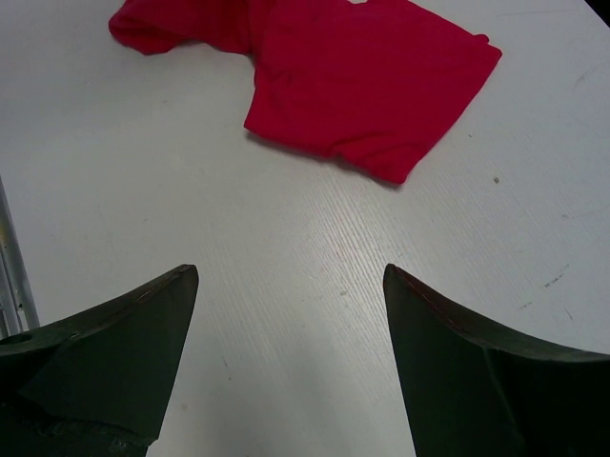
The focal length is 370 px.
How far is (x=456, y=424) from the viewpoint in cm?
8.1

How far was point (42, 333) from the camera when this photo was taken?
0.080 m

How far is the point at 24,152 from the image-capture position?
424 mm

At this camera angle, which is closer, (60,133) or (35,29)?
(60,133)

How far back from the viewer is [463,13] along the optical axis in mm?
439

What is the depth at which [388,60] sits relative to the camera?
410 millimetres

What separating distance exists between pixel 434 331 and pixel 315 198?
0.301m

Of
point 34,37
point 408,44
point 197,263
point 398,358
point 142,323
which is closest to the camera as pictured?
point 142,323

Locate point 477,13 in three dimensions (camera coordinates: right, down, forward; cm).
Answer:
(20.5, -26.2, 43.8)

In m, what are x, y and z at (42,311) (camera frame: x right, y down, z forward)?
(-0.266, 0.079, 0.374)

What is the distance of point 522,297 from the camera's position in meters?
0.349

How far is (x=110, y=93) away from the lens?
43.8 cm

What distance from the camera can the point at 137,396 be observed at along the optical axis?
3.87 inches

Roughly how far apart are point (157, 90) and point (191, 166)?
110mm

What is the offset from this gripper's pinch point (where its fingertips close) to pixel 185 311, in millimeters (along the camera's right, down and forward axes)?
(-38, 12, -13)

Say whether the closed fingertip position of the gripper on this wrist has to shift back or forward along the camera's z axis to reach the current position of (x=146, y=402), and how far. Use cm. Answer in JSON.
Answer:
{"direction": "back", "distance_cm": 4.6}

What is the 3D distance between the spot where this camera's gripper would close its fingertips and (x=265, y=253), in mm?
229

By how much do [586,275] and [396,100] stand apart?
25.3 centimetres

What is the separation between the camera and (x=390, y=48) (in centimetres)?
41.6

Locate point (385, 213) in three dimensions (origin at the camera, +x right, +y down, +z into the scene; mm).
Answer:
(81, -21, 379)

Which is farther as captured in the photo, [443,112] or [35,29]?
[35,29]

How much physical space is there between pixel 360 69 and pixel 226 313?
0.968 feet

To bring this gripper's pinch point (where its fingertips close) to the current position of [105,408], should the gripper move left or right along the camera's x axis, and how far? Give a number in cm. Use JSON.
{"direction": "left", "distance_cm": 3.8}

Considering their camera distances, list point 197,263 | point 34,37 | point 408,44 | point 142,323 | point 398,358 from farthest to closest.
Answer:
point 34,37, point 408,44, point 197,263, point 398,358, point 142,323

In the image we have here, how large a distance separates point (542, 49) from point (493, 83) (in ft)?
0.246

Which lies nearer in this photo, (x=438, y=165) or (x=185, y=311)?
(x=185, y=311)

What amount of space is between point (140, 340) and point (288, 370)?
26.6 cm
